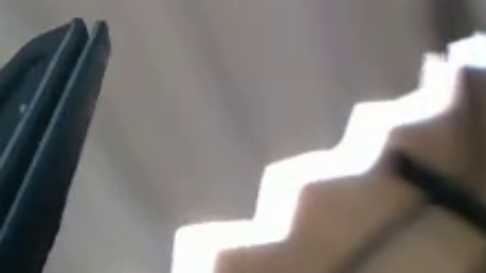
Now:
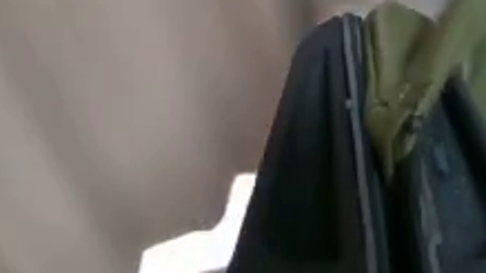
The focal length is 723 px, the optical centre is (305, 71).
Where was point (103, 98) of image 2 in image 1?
[241, 0]
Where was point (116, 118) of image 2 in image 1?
[252, 22]
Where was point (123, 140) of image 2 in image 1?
[257, 45]
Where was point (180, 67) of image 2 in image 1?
out of view
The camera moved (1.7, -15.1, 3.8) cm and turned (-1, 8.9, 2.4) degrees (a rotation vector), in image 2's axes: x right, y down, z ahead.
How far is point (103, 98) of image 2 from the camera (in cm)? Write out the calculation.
Match in image 1: (241, 0)
Lens distortion: small
With the camera's turn undone = (241, 0) rotated by (1, -8.9, -2.4) degrees = (122, -10)
Disparity in y = -10 - 98 = -108 px
Pixels from centre = -10 - 71 = -81 px
Depth = (focal length * move down - pixels from centre * move ahead) / disparity = (723 * (-15.1) - (-81) * 3.8) / (-108) = (-10917.3 - (-307.8)) / (-108) = -10609.5 / (-108) = 98.2 cm
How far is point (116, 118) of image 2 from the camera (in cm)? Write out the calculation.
Match in image 1: (252, 22)
Lens distortion: small
With the camera's turn undone = (252, 22) rotated by (1, -8.9, -2.4) degrees = (134, 13)
Disparity in y = 13 - 118 = -105 px
Pixels from centre = 13 - 71 = -58 px
Depth = (focal length * move down - pixels from centre * move ahead) / disparity = (723 * (-15.1) - (-58) * 3.8) / (-105) = (-10917.3 - (-220.4)) / (-105) = -10696.9 / (-105) = 101.9 cm
